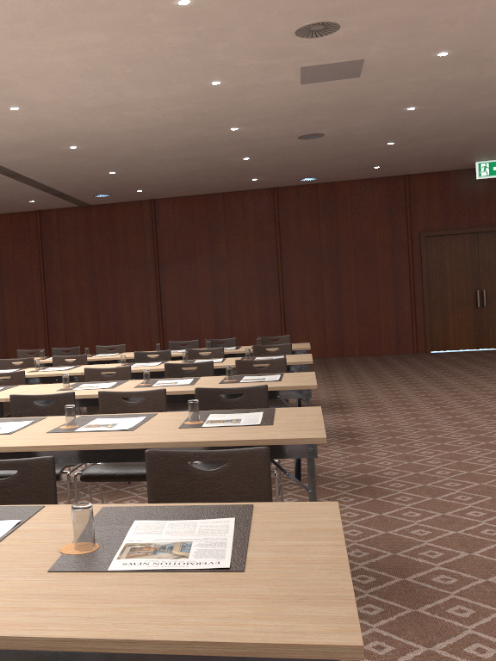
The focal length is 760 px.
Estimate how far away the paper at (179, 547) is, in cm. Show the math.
Endpoints: (118, 548), (232, 544)
Real span ≈ 29.1 cm
Span in the image = √((232 - 118)² + (548 - 544)²) = 114 px
Distance = focal length × real span / span in the image = 760 × 29.1 / 114 = 194.0 cm
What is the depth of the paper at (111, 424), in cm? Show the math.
Endpoints: (76, 430), (146, 417)
Real span ≈ 37.8 cm
Span in the image = √((146 - 76)² + (430 - 417)²) = 71 px
Distance = focal length × real span / span in the image = 760 × 37.8 / 71 = 404.6 cm
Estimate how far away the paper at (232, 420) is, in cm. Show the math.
Endpoints: (206, 420), (262, 418)
Real span ≈ 28.9 cm
Span in the image = √((262 - 206)² + (420 - 418)²) = 56 px
Distance = focal length × real span / span in the image = 760 × 28.9 / 56 = 392.2 cm
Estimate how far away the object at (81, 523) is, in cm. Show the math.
Endpoints: (82, 502), (86, 552)
Real span ≈ 12.7 cm
Span in the image = √((86 - 82)² + (552 - 502)²) = 50 px
Distance = focal length × real span / span in the image = 760 × 12.7 / 50 = 193.0 cm
